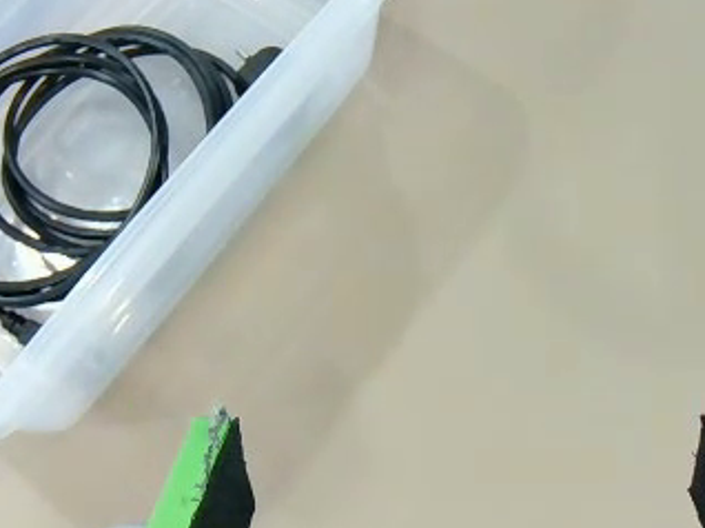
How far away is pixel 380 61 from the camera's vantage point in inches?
18.88

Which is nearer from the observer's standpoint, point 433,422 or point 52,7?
point 433,422

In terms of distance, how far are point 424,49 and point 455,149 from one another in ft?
0.237

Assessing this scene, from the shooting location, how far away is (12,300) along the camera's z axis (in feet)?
1.307

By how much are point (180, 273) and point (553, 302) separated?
0.197m

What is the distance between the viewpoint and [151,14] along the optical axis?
495 mm

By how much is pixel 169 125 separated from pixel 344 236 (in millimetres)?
126

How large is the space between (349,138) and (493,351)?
0.149 meters

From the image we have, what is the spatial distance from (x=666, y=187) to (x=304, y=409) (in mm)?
239

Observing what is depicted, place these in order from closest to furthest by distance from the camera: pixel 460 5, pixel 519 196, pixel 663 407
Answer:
pixel 663 407
pixel 519 196
pixel 460 5

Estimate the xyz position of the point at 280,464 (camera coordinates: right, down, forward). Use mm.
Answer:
(-38, 102, 402)

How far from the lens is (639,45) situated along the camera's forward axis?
47.2cm

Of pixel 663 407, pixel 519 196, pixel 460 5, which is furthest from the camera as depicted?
pixel 460 5

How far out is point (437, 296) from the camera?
42.6 centimetres

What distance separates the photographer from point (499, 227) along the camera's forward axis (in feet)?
1.432

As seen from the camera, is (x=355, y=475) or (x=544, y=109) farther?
(x=544, y=109)

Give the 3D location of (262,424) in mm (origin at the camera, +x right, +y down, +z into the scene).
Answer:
(-48, 82, 409)

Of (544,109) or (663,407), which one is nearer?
(663,407)

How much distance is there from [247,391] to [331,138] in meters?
0.153

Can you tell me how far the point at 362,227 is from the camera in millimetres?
442

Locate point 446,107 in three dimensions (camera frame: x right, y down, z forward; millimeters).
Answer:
(54, -92, 465)

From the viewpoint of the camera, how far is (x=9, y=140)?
437 mm

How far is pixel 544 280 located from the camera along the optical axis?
424mm
